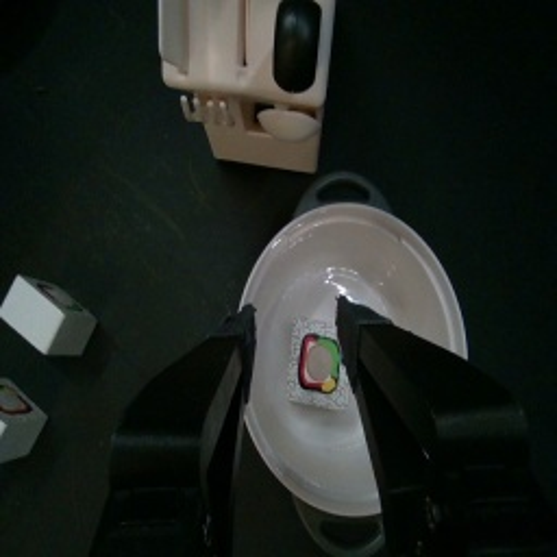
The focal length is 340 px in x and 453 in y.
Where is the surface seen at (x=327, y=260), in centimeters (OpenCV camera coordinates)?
(3.2, -0.9, 21.9)

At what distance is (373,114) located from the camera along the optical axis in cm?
24.3

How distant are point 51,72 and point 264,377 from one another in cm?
24.6

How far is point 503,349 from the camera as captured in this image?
0.214 meters

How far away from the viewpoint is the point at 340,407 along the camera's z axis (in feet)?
0.675

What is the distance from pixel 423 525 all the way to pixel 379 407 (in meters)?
0.037

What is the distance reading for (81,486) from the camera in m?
0.212

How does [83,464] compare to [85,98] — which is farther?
[85,98]

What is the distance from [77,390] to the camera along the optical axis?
0.223 m

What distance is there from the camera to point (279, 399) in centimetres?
21.1

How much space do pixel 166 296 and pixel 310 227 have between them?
10.2cm

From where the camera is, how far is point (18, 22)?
0.278m

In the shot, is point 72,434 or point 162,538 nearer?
point 162,538

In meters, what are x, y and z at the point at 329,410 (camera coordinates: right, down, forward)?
(0.032, 0.060, 0.210)

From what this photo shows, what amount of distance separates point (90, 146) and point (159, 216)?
72mm

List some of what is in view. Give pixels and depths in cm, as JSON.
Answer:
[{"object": "white pot", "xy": [414, 305], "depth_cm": 20.6}]

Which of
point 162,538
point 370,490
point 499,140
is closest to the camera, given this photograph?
point 162,538

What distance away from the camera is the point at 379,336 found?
10.6 cm
